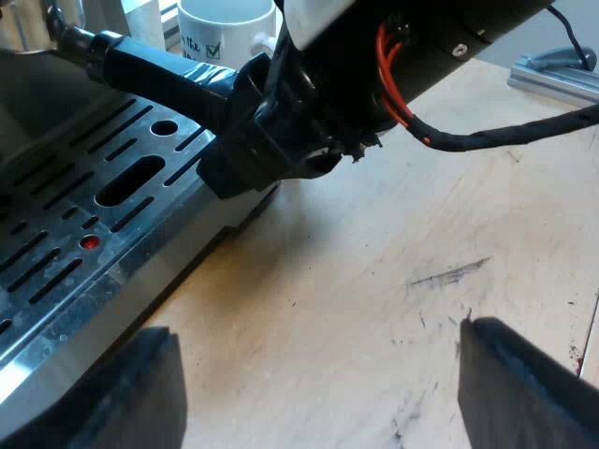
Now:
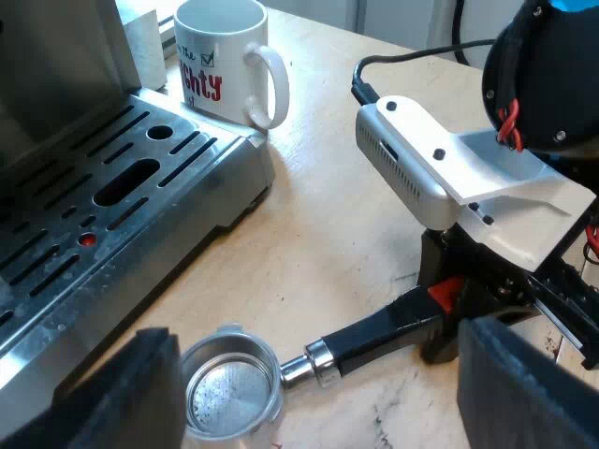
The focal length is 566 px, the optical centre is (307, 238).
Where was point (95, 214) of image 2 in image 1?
[98, 215]
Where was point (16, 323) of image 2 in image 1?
[15, 332]
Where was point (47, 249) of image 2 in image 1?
[47, 252]
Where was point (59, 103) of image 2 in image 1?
[58, 96]
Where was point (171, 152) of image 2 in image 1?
[177, 148]
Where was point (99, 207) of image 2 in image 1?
[102, 207]
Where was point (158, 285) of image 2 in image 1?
[163, 289]
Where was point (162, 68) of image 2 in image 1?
hidden
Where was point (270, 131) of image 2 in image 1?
hidden
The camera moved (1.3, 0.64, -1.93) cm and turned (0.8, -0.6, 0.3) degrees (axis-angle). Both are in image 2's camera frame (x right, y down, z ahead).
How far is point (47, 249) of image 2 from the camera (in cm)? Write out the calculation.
Same point in image 1: (47, 252)
Lens distortion: small
With the camera's turn undone = (47, 252) rotated by (-0.8, 0.6, -0.3) degrees = (54, 261)
Shift in y = 261 - 249 = 12 px
Pixels from centre = 261 - 238 = 23 px
Depth = (focal length · move down - pixels from centre · move ahead) / shift = (566 · 0.64 - 23 · (-1.93)) / 12 = (362.24 - (-44.39)) / 12 = 406.63 / 12 = 33.9 cm
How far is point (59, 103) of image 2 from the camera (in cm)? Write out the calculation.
Same point in image 1: (58, 96)
Lens distortion: small
With the camera's turn undone = (58, 96) rotated by (-0.8, 0.6, -0.3) degrees = (65, 106)
Shift in x = 65 - 59 = 6 px, too small to triangulate
Depth ≈ 41.1 cm
